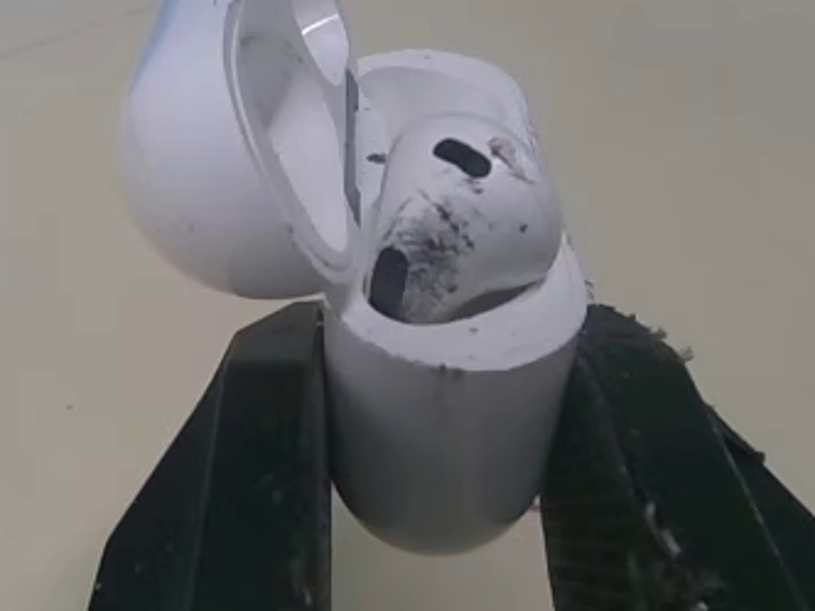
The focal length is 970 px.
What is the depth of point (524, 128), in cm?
7.8
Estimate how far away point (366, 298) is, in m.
0.071
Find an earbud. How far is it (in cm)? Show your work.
Location: (467, 222)
Opposite edges: (463, 116), (463, 315)
Apparent size = 315 − 116 = 199 px
Physical size ≈ 1.5 cm
Distance = focal length × physical size ÷ apparent size = 970 × 1.5 ÷ 199 = 7.3 cm
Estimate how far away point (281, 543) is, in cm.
6.2
